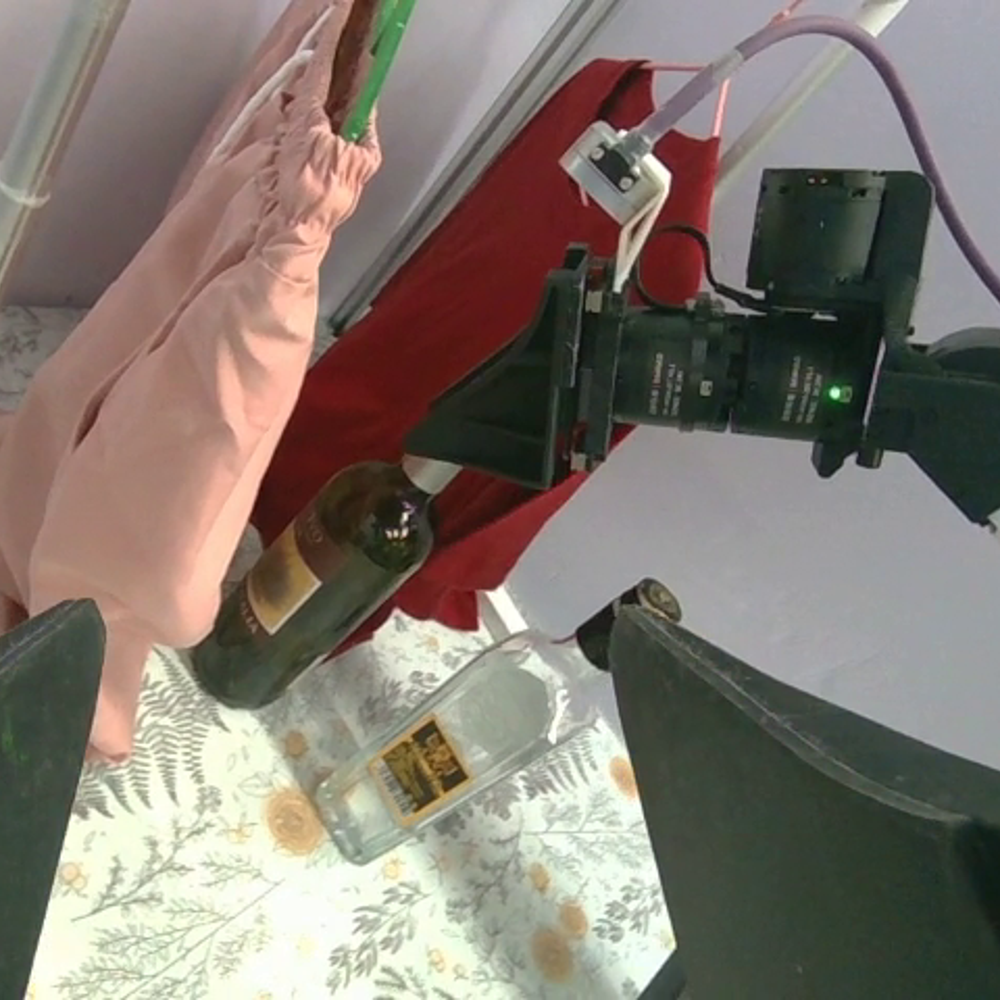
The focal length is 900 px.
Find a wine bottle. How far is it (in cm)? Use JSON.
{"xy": [353, 546], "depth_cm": 51.2}
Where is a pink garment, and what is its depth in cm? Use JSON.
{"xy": [107, 478], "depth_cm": 35.5}
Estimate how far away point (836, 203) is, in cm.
36.5
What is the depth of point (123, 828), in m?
0.519
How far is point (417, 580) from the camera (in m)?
0.567
